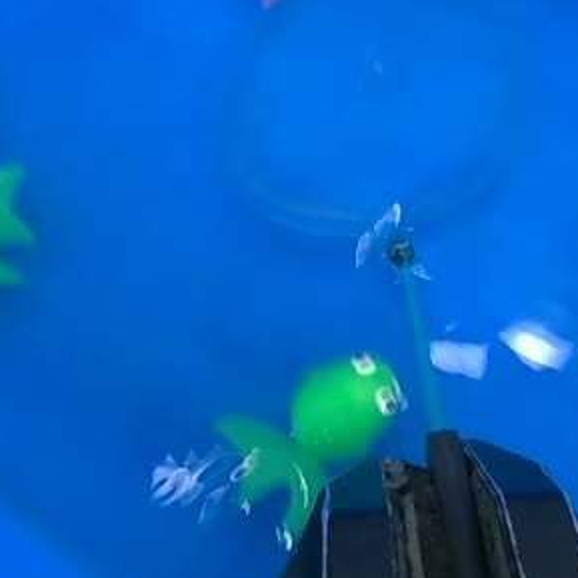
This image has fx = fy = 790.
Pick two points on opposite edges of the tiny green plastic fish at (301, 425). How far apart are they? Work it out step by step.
Physical size ~ 3.6 cm
Edge pixels: (241, 499), (361, 354)
Apparent size = sqrt((361 - 241)**2 + (499 - 354)**2) = 188 px
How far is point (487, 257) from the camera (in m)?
0.146
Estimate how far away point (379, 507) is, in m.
0.075
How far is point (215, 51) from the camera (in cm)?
16.5
